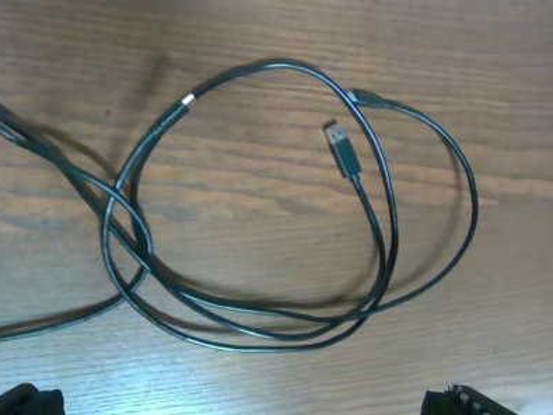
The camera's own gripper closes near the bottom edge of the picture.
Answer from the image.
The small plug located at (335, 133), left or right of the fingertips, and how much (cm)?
Right: 6.7 cm.
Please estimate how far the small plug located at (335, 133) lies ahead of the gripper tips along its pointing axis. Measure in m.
About 0.268 m.
